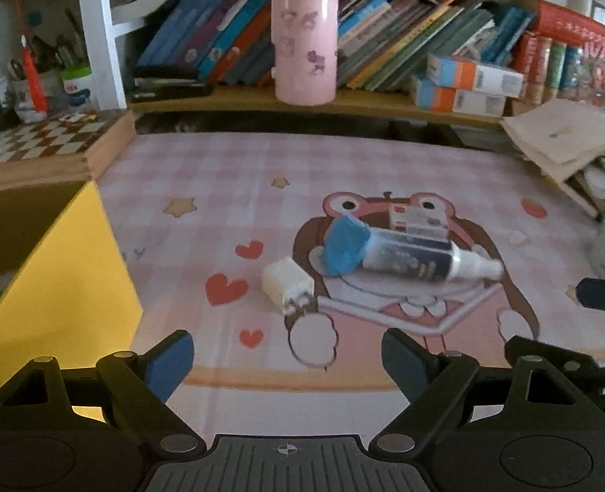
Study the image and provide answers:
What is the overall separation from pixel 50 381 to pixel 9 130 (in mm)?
609

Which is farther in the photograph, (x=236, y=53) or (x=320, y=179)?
(x=236, y=53)

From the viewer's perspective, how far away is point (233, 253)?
307 mm

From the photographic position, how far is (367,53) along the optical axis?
1.609 feet

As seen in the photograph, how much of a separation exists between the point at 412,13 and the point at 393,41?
54 mm

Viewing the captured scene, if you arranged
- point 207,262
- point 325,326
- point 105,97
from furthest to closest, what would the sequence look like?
point 105,97
point 207,262
point 325,326

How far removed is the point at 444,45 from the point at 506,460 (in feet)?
1.85

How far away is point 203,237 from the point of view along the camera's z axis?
1.053 ft

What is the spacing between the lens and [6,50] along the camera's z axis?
0.55m

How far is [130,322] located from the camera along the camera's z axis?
232mm

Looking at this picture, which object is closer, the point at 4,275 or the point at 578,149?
the point at 4,275

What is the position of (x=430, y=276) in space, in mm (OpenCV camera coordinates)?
(100, 24, 277)

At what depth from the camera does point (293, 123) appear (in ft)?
1.78

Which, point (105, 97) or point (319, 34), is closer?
point (319, 34)

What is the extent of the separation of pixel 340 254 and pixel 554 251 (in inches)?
9.30

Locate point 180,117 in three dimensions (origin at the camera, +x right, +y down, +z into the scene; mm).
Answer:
(-194, -206, 543)

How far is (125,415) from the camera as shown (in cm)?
6.6

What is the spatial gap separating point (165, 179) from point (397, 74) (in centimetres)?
36.6

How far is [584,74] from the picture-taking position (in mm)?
407

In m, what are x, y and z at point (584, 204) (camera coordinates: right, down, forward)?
(0.371, -0.053, 0.379)

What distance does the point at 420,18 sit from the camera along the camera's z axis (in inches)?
17.45

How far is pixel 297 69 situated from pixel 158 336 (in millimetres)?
361

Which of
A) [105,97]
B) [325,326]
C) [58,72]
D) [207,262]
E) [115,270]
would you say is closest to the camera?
[115,270]
